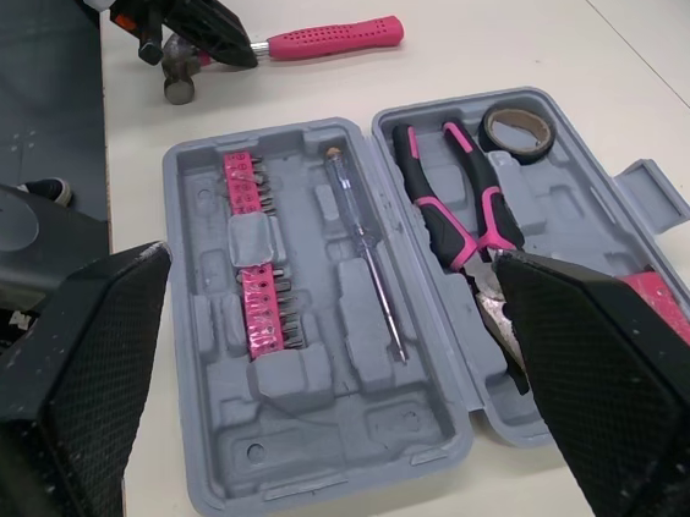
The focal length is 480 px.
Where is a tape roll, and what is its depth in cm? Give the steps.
Position in the image: (511, 119)
Opposite edges: (483, 122), (550, 147)
Apparent span = sqrt((550 - 483)^2 + (147 - 122)^2) = 72 px
Actual span: about 4.3 cm
Depth = focal length * actual span / apparent span = 480 * 4.3 / 72 = 28.7 cm
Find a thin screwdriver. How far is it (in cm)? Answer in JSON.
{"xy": [335, 163], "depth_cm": 28.9}
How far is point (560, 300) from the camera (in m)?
0.077
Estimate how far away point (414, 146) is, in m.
0.288
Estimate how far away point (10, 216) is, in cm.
36.9
